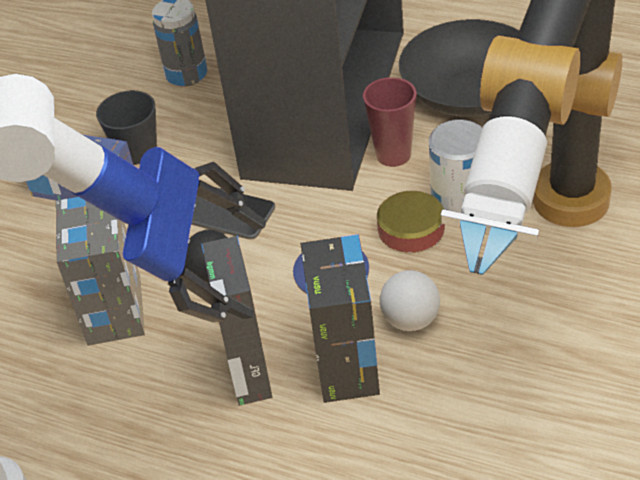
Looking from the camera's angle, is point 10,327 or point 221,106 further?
point 221,106

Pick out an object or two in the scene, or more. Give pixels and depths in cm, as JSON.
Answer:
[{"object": "ball", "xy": [409, 300], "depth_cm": 135.4}]

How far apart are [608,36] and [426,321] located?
0.38 metres

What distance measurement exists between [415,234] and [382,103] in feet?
0.71

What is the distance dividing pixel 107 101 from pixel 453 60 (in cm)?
50.1

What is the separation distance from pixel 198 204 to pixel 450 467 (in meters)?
0.52

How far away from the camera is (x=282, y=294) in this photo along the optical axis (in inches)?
57.56

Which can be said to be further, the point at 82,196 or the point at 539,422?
the point at 539,422

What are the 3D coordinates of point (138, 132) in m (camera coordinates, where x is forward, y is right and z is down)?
(1.606, -0.244, -0.145)

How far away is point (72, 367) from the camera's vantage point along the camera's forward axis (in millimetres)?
1413

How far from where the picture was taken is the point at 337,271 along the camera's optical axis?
1256 mm

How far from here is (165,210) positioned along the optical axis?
1.00 meters

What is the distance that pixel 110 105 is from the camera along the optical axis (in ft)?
5.41

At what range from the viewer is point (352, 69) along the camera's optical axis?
1.75 metres

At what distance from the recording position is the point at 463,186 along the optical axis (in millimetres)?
1475

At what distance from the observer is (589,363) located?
1346 millimetres

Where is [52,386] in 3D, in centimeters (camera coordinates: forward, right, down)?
(139.5, -31.3, 17.1)

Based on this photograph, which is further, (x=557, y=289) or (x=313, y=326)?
(x=557, y=289)
